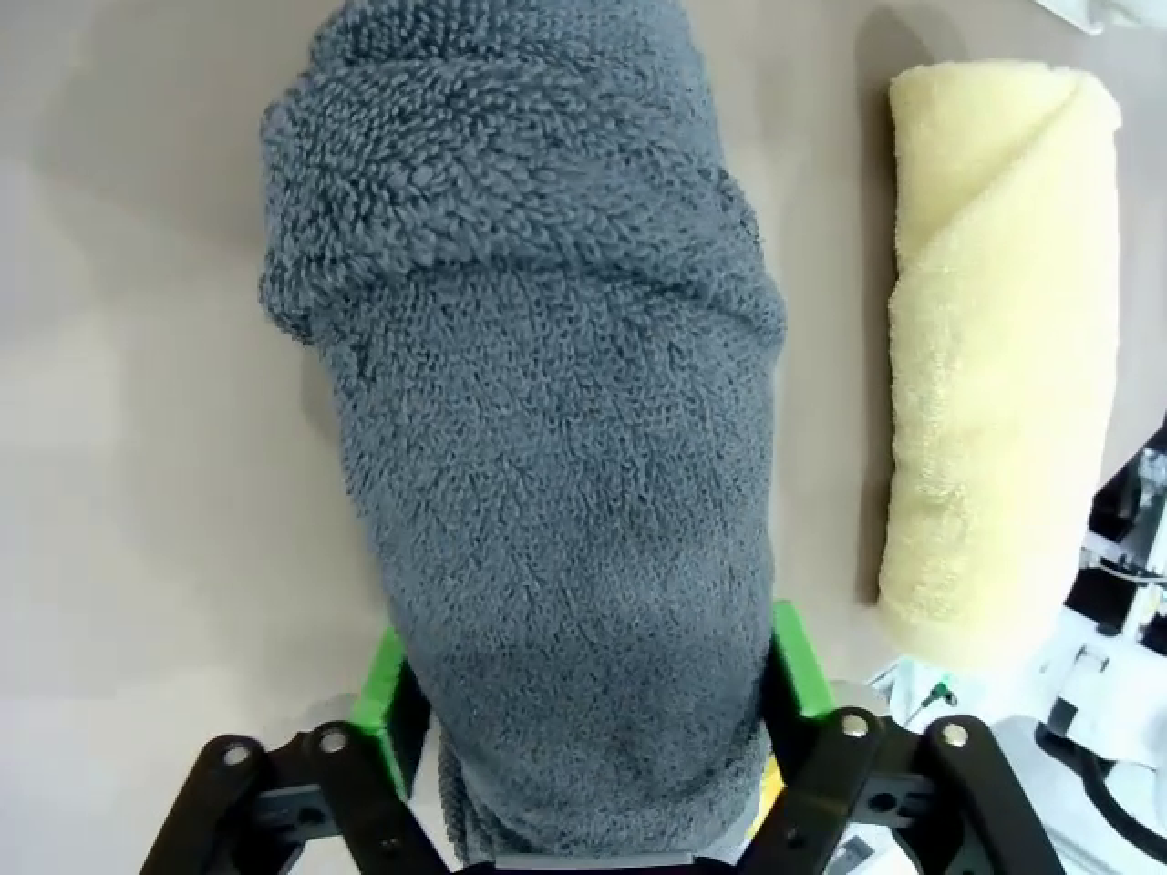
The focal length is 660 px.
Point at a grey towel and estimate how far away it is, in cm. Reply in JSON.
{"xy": [549, 403], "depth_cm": 8.3}
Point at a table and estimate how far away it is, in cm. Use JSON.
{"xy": [128, 458], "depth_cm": 11.6}
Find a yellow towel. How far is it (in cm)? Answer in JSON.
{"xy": [994, 349], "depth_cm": 16.7}
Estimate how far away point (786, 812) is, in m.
0.08
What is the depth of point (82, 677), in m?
0.12
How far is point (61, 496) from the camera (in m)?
0.11
